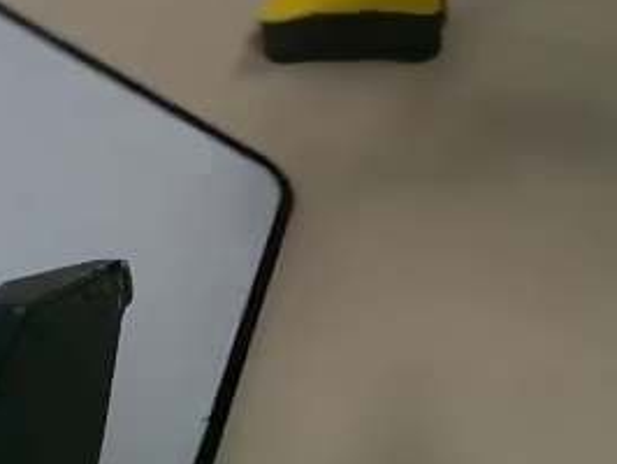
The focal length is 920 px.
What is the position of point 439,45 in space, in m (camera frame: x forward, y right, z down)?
(0.329, 0.048, -0.068)

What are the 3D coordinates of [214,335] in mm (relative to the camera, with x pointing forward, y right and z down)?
(247, -25, 28)

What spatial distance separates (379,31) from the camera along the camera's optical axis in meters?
0.330

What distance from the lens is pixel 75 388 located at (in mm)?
86

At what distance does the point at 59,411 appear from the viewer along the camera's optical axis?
0.266ft

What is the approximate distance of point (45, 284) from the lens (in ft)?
0.303

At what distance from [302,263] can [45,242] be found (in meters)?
0.074

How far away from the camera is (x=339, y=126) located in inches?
12.28

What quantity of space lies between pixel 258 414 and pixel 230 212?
0.066 metres

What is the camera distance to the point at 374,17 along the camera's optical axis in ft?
1.075

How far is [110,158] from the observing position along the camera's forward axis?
25.8cm

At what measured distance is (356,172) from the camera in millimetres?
294

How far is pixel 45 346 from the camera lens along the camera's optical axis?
0.255 ft

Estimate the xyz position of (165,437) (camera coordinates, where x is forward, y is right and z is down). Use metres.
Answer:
(0.226, -0.034, 0.050)
